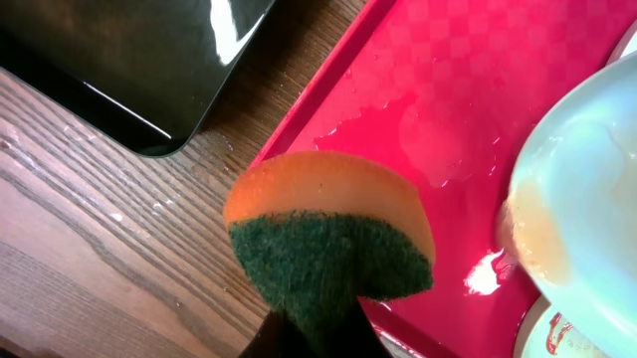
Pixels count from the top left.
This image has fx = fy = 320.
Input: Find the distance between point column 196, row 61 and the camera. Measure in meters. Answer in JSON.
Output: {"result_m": 0.202}
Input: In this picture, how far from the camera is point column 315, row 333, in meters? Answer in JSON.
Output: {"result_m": 0.063}
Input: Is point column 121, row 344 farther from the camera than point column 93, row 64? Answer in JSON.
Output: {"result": true}
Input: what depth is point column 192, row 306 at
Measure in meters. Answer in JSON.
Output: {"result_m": 0.243}
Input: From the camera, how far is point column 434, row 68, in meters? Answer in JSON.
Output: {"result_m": 0.207}
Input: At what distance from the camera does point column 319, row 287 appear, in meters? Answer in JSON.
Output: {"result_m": 0.070}
